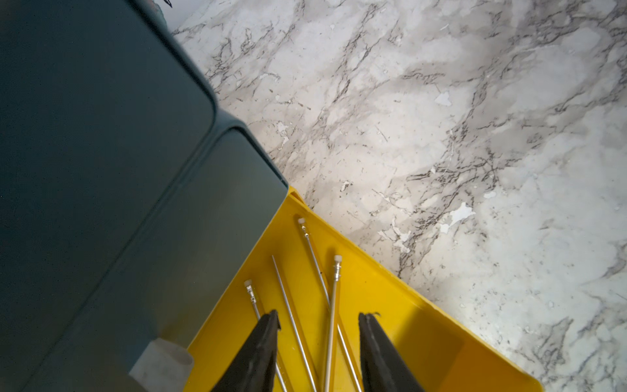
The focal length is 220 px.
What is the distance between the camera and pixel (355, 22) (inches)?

9.9 in.

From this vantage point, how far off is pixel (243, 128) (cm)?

8.2 cm.

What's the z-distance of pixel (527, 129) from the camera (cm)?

20.1 cm.

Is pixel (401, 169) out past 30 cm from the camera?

No.

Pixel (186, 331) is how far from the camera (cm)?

11.2 cm.

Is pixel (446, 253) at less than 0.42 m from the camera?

Yes.

